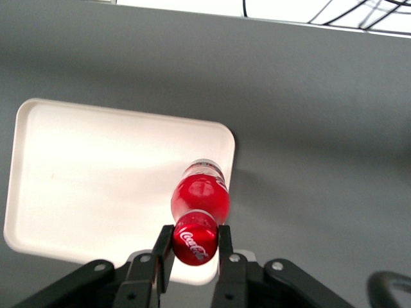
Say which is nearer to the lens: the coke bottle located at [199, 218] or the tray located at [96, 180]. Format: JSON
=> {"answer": "coke bottle"}
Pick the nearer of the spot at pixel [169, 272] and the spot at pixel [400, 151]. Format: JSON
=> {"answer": "spot at pixel [169, 272]"}
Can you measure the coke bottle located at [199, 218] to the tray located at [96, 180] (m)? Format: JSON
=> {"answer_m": 0.332}
